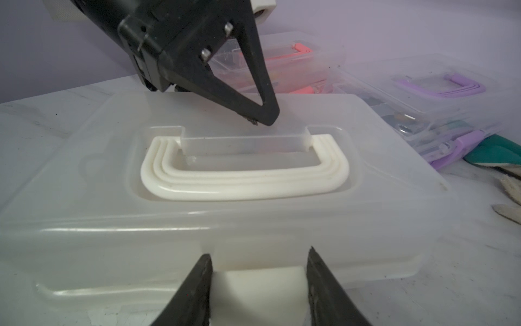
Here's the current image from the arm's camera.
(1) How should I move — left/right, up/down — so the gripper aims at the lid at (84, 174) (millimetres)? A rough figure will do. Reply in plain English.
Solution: Needs 100 mm left and 34 mm up to point at the lid at (84, 174).
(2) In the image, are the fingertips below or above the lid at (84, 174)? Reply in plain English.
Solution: The fingertips appear below the lid at (84, 174) in the image.
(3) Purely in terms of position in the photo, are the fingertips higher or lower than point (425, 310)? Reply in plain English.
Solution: In the photo, the fingertips appear higher than point (425, 310).
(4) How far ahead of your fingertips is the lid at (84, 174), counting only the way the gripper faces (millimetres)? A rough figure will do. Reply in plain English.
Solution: 26 mm ahead.
